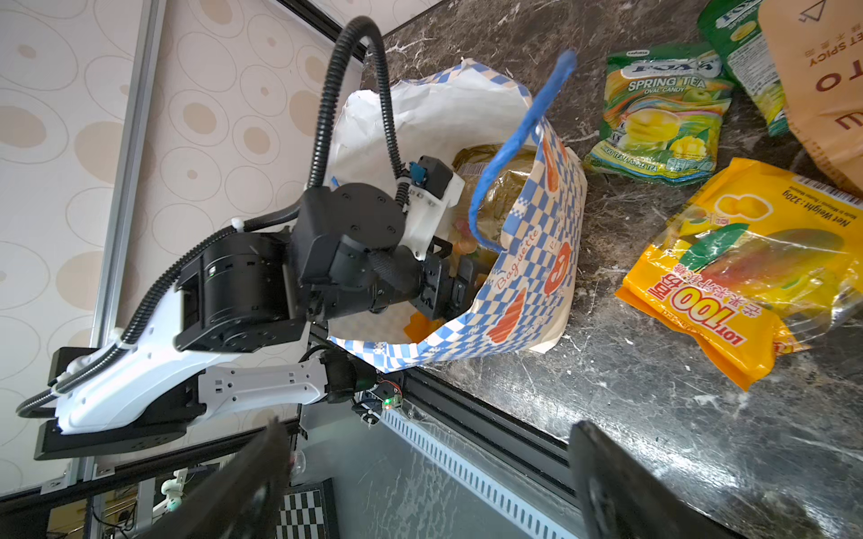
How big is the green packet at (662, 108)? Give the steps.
Real span ≈ 15.8 cm
Opposite edges: (646, 180), (677, 44)
Span in pixels = √((677 - 646)² + (180 - 44)²) = 139 px
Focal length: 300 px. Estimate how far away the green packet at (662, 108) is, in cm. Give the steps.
Depth = focal length · real span / span in pixels = 300 · 15.8 / 139 = 34.1 cm
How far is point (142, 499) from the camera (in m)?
0.731
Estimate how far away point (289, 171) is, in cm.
78.8
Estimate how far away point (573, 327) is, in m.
0.406
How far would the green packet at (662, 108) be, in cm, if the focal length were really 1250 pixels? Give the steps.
Depth = focal length · real span / span in pixels = 1250 · 15.8 / 139 = 142.1 cm
